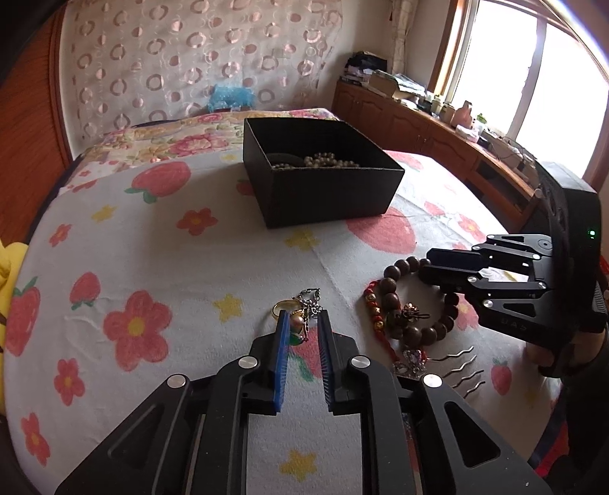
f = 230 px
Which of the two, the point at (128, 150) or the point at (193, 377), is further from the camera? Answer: the point at (128, 150)
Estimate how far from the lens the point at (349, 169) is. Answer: The depth is 0.172 m.
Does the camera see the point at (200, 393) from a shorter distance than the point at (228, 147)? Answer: yes
